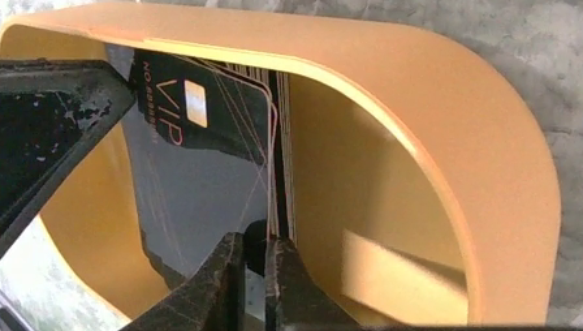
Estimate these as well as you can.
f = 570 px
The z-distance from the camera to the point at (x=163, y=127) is six inches.
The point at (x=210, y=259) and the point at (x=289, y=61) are two inches apart.
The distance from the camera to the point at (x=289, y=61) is four inches.
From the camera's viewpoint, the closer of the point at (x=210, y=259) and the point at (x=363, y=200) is the point at (x=210, y=259).
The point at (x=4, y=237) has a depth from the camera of six inches.
